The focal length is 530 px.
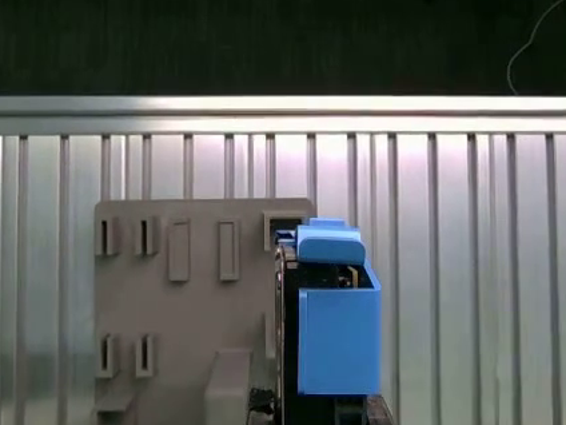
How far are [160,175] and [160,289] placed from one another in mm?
108

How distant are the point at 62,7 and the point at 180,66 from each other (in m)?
0.341

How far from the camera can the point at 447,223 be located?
0.519 m

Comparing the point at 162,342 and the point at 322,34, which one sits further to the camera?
the point at 322,34

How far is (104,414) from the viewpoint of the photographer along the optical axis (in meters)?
0.474

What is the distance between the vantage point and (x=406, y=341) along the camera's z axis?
0.518 meters

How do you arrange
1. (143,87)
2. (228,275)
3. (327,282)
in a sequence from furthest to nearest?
(143,87)
(228,275)
(327,282)

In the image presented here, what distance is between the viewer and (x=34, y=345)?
1.659ft

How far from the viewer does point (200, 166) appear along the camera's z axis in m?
0.510

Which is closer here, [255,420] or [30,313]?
[255,420]

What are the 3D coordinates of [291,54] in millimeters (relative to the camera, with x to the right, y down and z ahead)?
(22, -409, 1347)

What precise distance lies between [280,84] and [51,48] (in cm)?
59.4

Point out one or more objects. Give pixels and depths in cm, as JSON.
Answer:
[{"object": "disk", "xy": [333, 318], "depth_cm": 12.2}, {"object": "slatted table", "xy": [526, 265], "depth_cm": 52.2}, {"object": "grey plate", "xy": [180, 318], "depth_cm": 50.1}]

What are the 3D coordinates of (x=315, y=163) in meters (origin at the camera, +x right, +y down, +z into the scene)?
(0.032, -0.048, 0.516)

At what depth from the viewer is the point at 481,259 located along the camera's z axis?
0.520 m

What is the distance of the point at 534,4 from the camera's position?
137.0 centimetres

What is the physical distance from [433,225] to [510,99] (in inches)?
5.80

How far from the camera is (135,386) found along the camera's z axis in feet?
1.634
